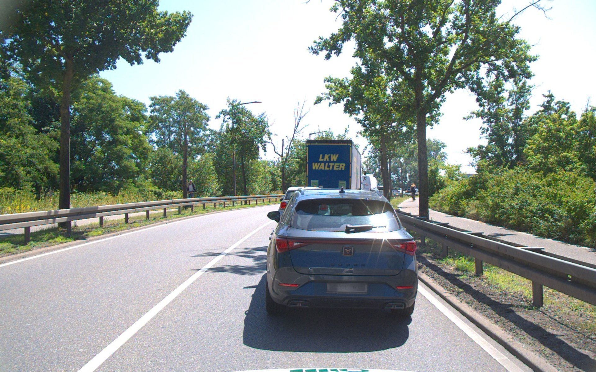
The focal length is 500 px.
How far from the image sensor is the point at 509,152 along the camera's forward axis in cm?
2426

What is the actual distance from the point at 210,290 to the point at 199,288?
20cm

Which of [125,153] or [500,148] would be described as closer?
[500,148]

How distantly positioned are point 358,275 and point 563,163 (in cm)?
1594

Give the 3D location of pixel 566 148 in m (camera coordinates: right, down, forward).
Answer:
(9.67, -1.21, 18.36)

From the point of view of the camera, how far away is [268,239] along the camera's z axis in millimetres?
14221

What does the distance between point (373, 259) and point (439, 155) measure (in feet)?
102

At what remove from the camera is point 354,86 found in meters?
26.6

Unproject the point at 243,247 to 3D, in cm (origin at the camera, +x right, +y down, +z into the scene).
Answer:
(-143, 149, 1216)

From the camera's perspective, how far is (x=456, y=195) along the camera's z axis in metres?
24.1

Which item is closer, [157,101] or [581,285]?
[581,285]

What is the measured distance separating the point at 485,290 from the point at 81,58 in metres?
13.3

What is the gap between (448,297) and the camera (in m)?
6.77

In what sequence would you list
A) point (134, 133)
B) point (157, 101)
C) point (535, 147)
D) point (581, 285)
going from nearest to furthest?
point (581, 285), point (535, 147), point (134, 133), point (157, 101)

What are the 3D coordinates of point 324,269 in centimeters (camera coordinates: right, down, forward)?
(21, 80, 484)

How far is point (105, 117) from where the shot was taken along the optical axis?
40.1m

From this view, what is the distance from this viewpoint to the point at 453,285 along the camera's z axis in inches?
284

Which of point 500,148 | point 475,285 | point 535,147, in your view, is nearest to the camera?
point 475,285

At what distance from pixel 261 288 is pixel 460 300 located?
9.33ft

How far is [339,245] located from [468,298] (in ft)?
8.56

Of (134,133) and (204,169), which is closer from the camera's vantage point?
(134,133)

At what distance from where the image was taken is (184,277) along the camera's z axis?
323 inches

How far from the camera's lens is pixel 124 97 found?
148ft
